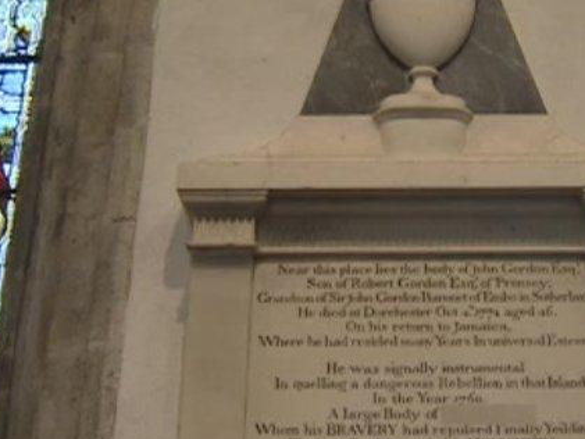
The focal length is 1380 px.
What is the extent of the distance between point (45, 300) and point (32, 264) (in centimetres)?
32

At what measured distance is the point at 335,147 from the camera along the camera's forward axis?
463cm

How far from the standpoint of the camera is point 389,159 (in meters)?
4.39

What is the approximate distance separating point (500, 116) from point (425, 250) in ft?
2.07

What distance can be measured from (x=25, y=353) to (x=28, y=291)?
10.6 inches

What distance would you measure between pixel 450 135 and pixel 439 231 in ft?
1.21

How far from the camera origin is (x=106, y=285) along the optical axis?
180 inches

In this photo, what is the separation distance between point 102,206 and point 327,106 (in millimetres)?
831

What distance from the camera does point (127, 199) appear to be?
15.4 feet

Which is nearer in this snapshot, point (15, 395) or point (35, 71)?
point (15, 395)

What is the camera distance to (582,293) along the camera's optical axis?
4.27 m

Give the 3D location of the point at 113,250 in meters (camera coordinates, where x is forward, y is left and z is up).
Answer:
(4.63, 0.59, -0.10)

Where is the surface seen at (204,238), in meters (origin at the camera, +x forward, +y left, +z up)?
(4.39, 0.27, -0.06)

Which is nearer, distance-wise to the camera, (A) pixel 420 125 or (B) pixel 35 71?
(A) pixel 420 125

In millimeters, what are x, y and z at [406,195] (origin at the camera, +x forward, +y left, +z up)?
(4368, -361, 77)

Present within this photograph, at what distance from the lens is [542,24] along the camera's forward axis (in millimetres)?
4861

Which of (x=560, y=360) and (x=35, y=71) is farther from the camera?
(x=35, y=71)

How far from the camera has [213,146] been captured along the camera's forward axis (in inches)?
186

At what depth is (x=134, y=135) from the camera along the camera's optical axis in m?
4.79

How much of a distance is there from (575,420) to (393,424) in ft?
1.79

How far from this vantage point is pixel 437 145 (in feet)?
14.8
